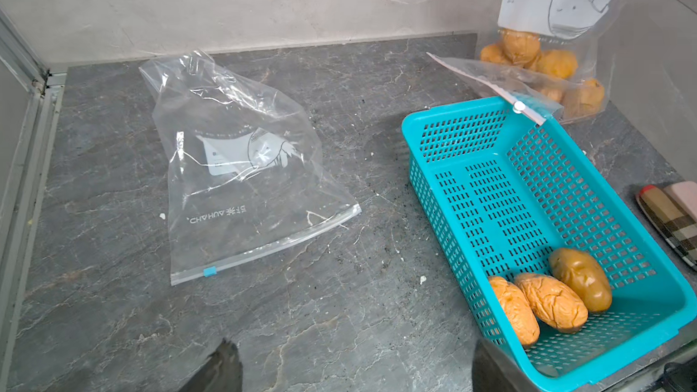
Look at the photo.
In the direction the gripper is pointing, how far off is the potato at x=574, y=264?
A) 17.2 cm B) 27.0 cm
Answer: B)
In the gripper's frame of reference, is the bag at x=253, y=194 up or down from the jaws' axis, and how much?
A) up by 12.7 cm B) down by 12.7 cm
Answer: B)
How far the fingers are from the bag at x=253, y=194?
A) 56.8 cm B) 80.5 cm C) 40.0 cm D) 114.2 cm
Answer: C)
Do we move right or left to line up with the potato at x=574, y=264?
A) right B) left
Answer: A)
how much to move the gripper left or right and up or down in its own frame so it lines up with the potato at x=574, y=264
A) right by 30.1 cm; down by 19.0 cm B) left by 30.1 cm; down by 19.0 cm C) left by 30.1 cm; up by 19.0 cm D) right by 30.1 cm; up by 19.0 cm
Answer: A)
